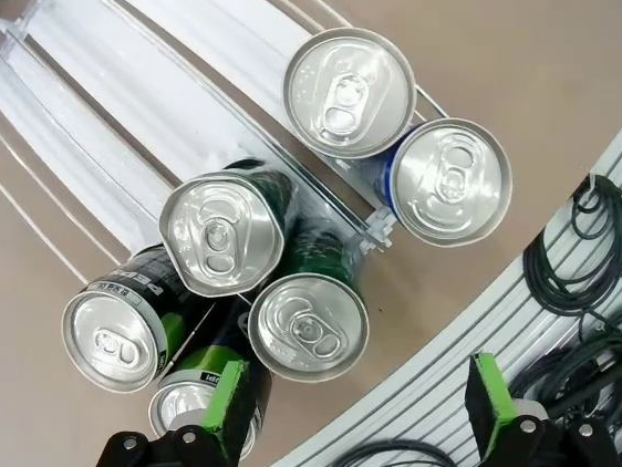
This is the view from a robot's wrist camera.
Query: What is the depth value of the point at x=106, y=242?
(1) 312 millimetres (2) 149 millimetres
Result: 1
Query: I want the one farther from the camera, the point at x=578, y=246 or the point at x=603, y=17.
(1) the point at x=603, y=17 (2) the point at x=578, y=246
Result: 2
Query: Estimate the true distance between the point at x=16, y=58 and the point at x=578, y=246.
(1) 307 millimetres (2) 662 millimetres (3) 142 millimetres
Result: 2
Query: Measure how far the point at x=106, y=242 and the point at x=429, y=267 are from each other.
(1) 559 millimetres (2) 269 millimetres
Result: 2
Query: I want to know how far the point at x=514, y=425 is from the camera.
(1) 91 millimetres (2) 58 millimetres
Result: 1
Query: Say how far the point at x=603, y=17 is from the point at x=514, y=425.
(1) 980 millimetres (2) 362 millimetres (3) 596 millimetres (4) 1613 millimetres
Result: 2
